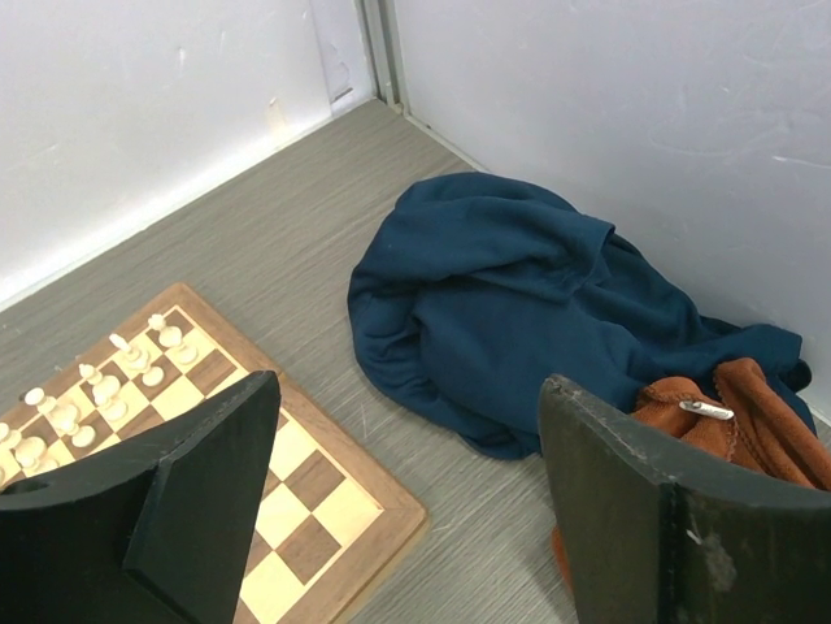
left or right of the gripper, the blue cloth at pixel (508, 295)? right
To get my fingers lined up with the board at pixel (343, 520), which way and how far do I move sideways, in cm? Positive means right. -4.1
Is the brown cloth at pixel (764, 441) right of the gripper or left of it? right
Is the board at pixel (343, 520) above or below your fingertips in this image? below
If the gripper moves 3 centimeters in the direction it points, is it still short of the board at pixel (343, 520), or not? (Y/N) Y
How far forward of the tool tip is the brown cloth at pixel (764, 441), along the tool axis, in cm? 7.5
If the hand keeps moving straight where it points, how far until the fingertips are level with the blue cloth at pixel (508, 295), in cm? 15.6
